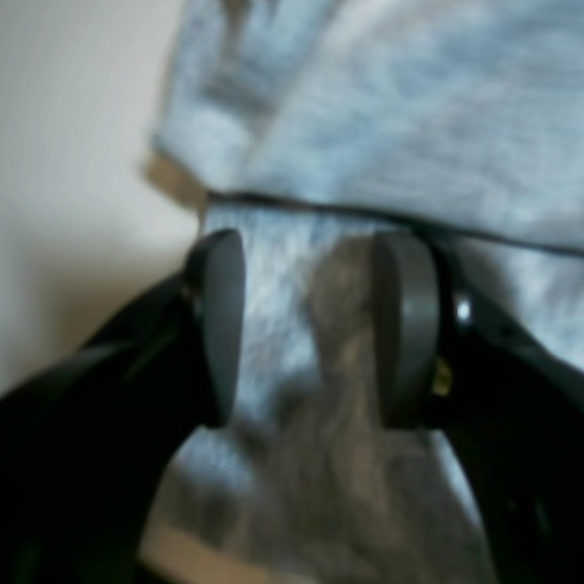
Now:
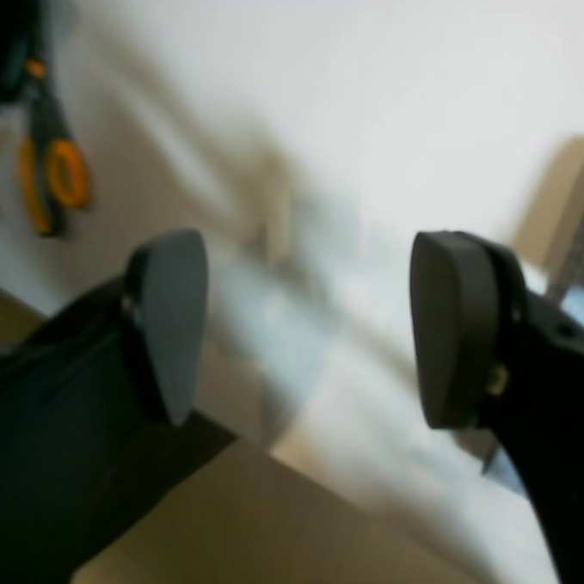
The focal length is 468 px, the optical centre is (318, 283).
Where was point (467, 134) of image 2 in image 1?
out of view
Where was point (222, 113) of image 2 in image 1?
out of view
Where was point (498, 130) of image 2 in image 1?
out of view
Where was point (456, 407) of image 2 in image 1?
on the gripper
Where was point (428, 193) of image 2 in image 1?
out of view
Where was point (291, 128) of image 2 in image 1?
out of view
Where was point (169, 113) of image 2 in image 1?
out of view
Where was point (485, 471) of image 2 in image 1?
out of view
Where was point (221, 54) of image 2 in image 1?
out of view
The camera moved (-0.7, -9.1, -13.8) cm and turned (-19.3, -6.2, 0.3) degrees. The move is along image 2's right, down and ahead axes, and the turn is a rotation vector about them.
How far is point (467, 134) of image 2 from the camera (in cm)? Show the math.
In image 1: out of view, so can't triangulate
Depth ≈ 19.4 cm
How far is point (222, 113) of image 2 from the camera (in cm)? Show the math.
In image 1: out of view, so can't triangulate
Depth ≈ 25.9 cm
